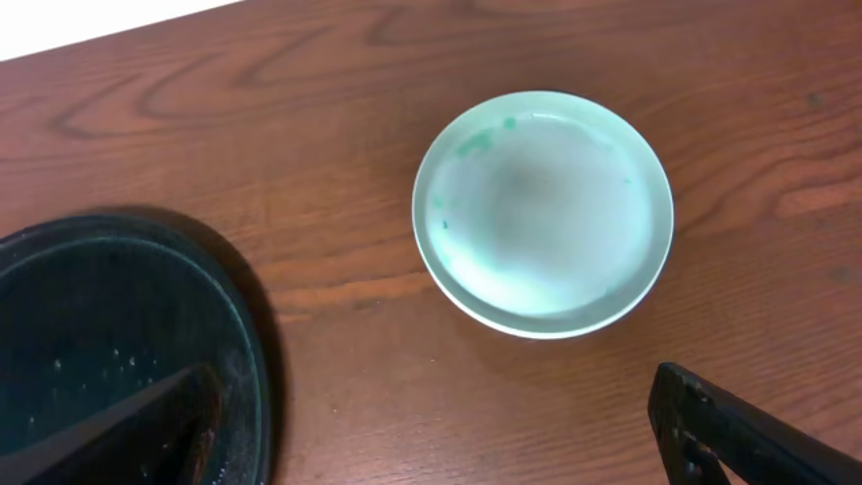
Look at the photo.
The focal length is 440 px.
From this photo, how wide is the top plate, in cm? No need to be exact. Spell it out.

Nineteen centimetres.

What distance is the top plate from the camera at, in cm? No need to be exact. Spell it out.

Thirty-four centimetres.

